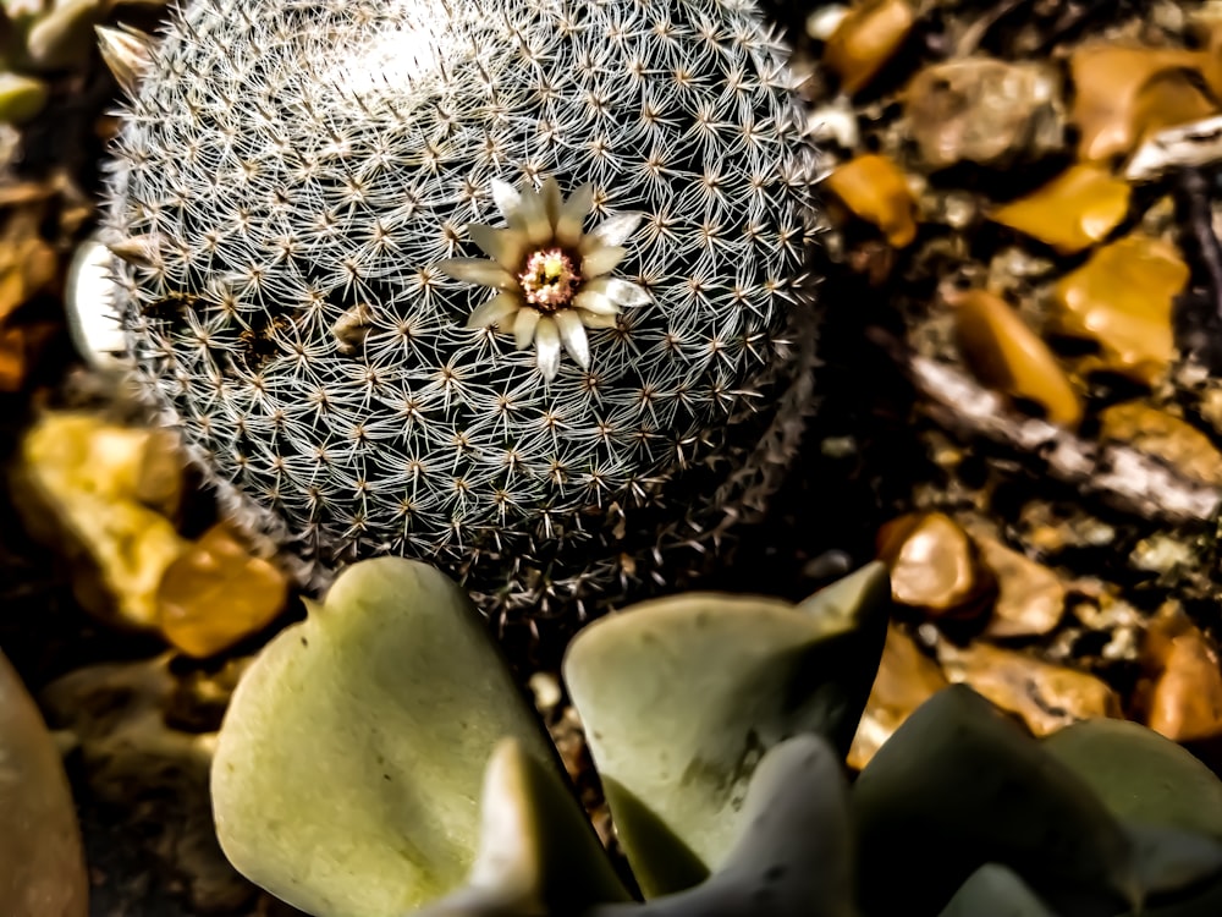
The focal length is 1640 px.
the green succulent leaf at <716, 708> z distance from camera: 4 in
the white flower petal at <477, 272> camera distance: 5 in
